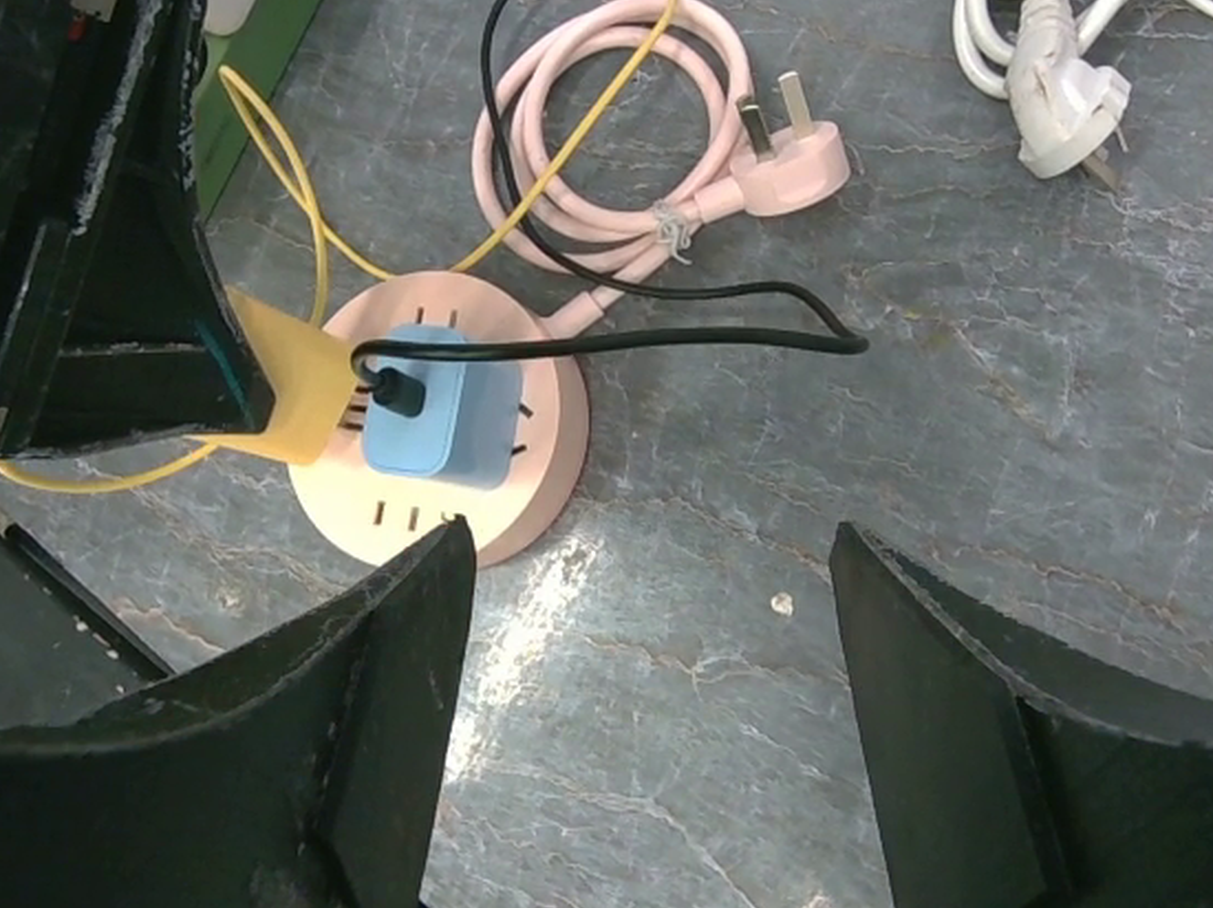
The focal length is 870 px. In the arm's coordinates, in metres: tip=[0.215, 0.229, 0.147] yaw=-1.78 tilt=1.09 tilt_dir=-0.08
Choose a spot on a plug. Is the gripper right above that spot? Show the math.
Plug: pixel (1068, 102)
Where the gripper would land: (757, 574)
Gap right in the picture ≈ 0.099 m
Gap up in the picture ≈ 0.130 m
Picture right, in the arm's axes = (cos(yaw), sin(yaw)) = (cos(-1.78), sin(-1.78)) = (-0.208, -0.978)
Picture up, in the arm's axes = (-sin(yaw), cos(yaw)) = (0.978, -0.208)
Move = gap right × picture right + gap up × picture up = 0.099 × (-0.208, -0.978) + 0.130 × (0.978, -0.208) = (0.107, -0.124) m
New position = tip + move = (0.215, 0.229) + (0.107, -0.124) = (0.322, 0.105) m
Length of the move = √(0.107² + (-0.124)²) = 0.164 m
Lined up (within 0.02 m)? 0.164 ≥ 0.02, so no
